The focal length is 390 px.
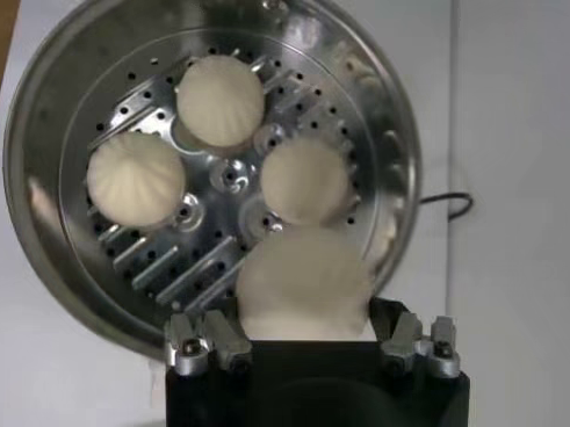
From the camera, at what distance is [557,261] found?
55.3 centimetres

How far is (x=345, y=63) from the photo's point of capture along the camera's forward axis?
0.34m

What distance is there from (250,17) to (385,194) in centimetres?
20.0

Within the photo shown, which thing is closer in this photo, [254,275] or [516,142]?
[254,275]

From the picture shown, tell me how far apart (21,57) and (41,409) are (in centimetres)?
42.7

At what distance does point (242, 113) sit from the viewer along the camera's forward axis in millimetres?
321

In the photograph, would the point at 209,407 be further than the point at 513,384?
No

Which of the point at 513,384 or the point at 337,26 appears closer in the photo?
the point at 337,26

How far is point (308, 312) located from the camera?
22.0cm

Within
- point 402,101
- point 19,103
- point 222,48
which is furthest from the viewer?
point 222,48

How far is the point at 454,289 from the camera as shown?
519 mm

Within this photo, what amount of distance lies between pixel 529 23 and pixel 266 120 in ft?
1.75

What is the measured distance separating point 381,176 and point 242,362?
238 mm

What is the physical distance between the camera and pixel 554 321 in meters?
0.54

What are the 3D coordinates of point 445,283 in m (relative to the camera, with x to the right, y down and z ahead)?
(0.219, 0.096, 0.523)

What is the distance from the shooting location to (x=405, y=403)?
0.427 feet

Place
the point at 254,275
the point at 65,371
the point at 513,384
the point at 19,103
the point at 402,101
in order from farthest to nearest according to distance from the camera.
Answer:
the point at 513,384 → the point at 65,371 → the point at 402,101 → the point at 19,103 → the point at 254,275

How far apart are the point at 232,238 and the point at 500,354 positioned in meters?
0.42

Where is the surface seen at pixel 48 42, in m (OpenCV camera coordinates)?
(-0.162, -0.117, 0.263)

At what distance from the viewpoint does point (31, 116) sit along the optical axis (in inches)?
10.45

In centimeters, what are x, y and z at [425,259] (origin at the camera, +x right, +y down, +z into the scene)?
(19.3, 6.3, 52.6)

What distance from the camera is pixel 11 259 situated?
17.50 inches

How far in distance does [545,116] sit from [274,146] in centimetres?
48.3
